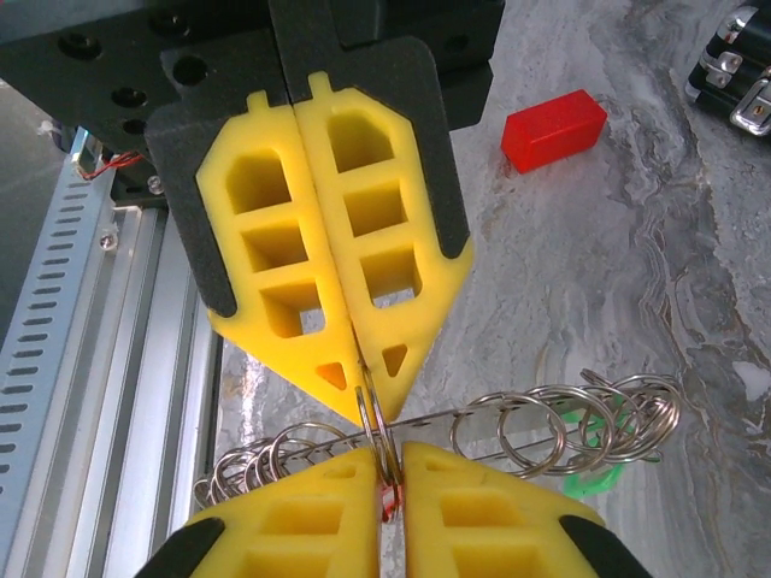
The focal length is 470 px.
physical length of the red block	2.7 in
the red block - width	1.5 in
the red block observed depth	11.9 in
